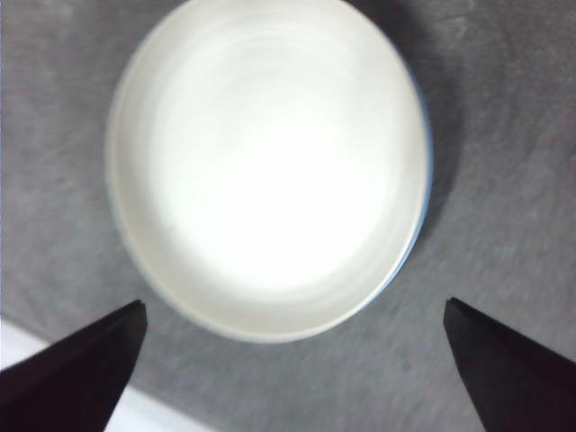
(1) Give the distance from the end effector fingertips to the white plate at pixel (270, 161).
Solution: About 15.7 cm.
